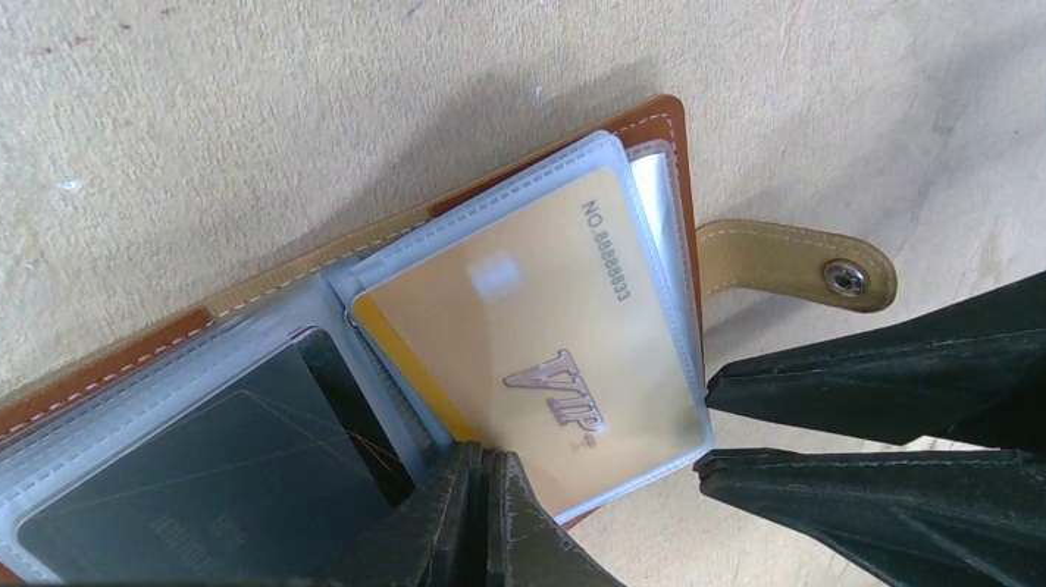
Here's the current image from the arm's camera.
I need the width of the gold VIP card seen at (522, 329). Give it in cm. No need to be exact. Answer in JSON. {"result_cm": 5}
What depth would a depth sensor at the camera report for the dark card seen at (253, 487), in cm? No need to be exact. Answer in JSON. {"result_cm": 11}
